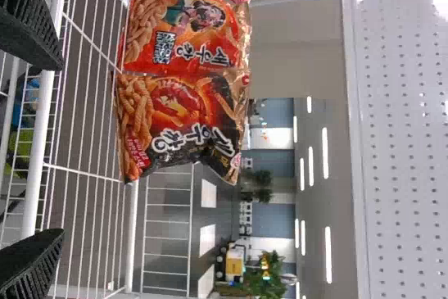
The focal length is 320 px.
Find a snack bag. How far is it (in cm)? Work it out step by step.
Pixel: (178, 120)
Opposite edges: (119, 123), (243, 127)
Size in pixels = sqrt((243 - 119)^2 + (127 - 123)^2) = 124 px
True size ≈ 17.5 cm
Depth = focal length * true size / size in pixels = 320 * 17.5 / 124 = 45.2 cm
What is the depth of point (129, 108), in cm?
45.9
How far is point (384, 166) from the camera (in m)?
0.471
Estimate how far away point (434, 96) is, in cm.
47.7
